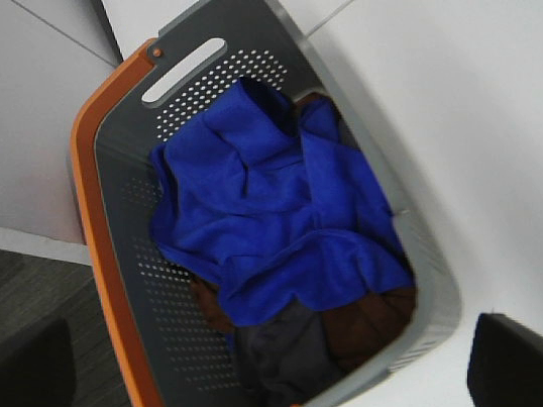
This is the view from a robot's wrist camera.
Q: How far left/right must the TCP travel to sit in line with the brown cloth near (369, 324), in inches? Format: JSON Use signs: + is right.
A: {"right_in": 3.7}
Q: From the wrist camera view, how far is the dark grey cloth near (290, 353) from the fingertips, in inches? Format: JSON
A: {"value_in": 14.7}
Q: Relative to the hand, does the grey basket near (102, 252) fall on the left or right? Format: JSON
A: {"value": "left"}
Q: I need the approach-axis distance from the fingertips to the grey basket near (102, 252). Use inches. Format: JSON
A: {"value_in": 12.8}
Q: How far does the arm still need to advance before the fingertips are even with the brown cloth near (369, 324), in inches? Format: JSON
A: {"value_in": 11.6}
